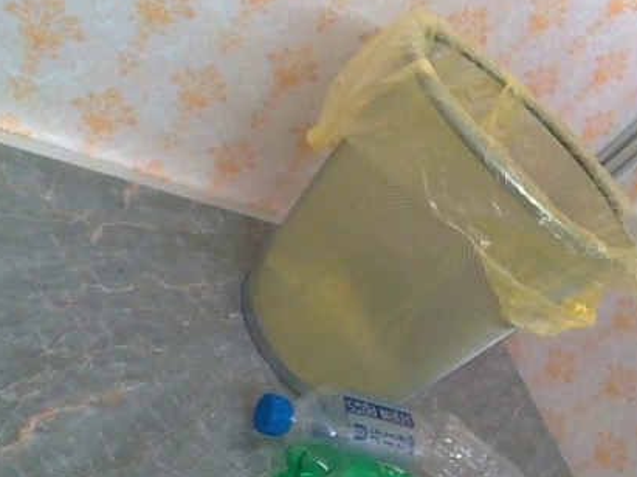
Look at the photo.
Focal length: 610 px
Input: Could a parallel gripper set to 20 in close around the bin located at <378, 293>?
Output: Yes.
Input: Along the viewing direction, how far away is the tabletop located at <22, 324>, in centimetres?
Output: Depth: 43.0 cm.
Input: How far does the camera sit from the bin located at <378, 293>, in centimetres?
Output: Looks like 48.0 cm.
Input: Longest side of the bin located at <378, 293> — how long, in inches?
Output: It's about 14.2 in long.
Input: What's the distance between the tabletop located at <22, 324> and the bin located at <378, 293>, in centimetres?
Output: 26.1 cm or so.
